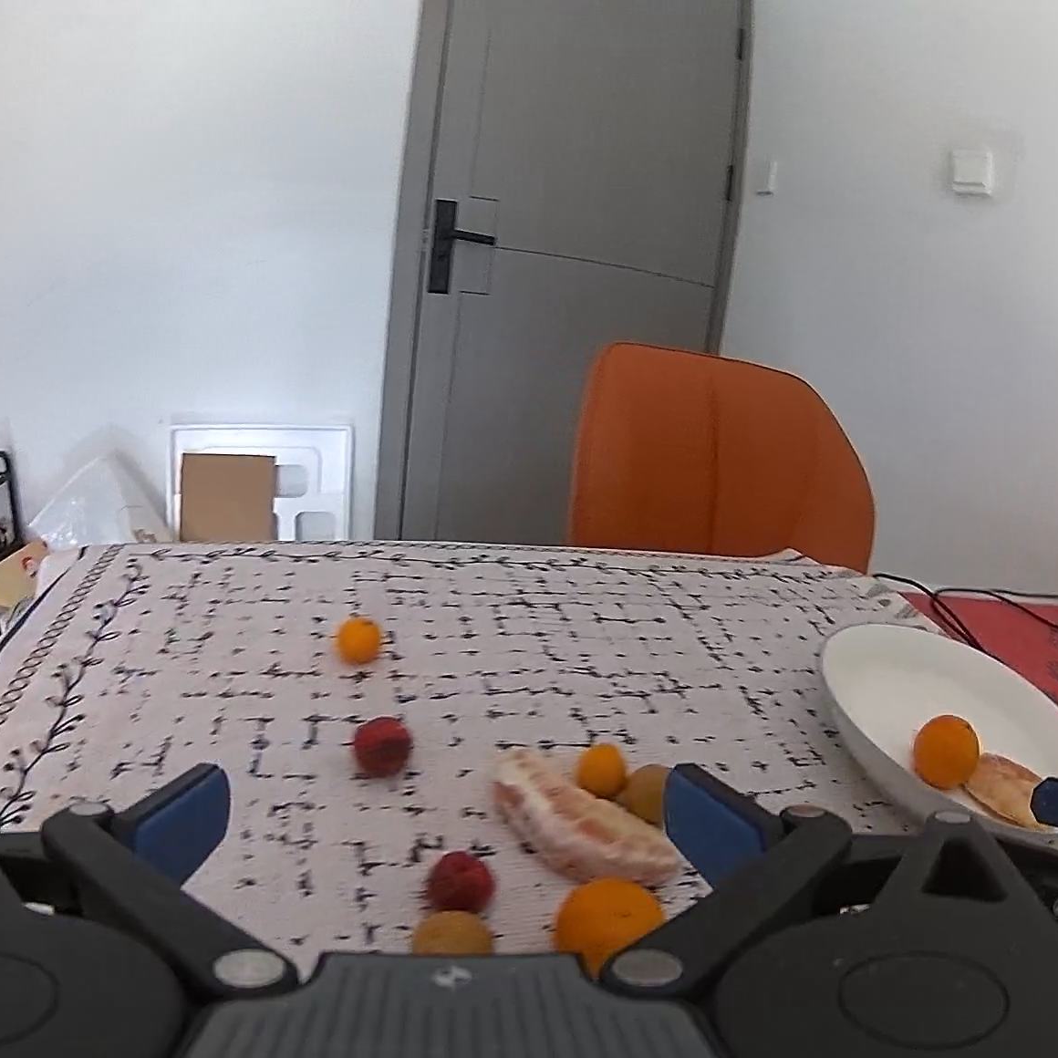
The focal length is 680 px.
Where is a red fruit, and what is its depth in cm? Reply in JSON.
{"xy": [459, 883], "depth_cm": 22.3}
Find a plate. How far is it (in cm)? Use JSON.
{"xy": [885, 677], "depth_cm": 36.9}
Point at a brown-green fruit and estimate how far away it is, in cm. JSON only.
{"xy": [641, 796], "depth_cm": 27.1}
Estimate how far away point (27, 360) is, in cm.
142.0
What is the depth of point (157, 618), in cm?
38.6
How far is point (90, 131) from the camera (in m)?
1.173
